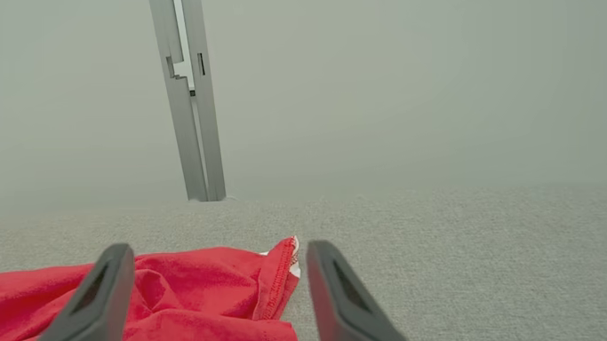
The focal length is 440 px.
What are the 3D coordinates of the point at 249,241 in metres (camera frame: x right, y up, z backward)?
(-0.049, -0.064, -0.398)

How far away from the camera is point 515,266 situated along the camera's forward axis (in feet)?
1.177

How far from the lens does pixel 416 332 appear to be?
289 mm

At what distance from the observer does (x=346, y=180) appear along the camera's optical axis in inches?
31.99

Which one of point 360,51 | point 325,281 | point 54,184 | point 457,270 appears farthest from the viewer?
point 54,184

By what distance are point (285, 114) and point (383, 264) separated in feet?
1.476

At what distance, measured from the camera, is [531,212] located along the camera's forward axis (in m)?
0.450

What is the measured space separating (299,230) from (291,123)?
1.257 ft

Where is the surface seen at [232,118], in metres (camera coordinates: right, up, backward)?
(-0.123, 0.090, -0.768)

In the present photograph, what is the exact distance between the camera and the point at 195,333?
0.772 feet

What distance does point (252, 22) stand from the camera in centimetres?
71.3

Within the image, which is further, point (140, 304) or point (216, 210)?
point (216, 210)

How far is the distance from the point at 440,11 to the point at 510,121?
208mm

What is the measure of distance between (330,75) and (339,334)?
2.258ft

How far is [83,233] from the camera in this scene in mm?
430

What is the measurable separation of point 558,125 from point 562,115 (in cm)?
1.5

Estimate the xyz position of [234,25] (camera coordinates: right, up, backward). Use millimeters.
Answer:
(-110, 229, -712)

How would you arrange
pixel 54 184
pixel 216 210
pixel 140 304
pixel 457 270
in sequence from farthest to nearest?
pixel 54 184 → pixel 216 210 → pixel 457 270 → pixel 140 304

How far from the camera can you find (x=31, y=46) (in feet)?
2.318

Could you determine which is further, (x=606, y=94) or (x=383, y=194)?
(x=606, y=94)

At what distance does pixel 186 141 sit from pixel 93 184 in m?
0.213

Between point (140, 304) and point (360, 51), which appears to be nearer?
point (140, 304)

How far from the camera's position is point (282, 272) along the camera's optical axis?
0.315 meters
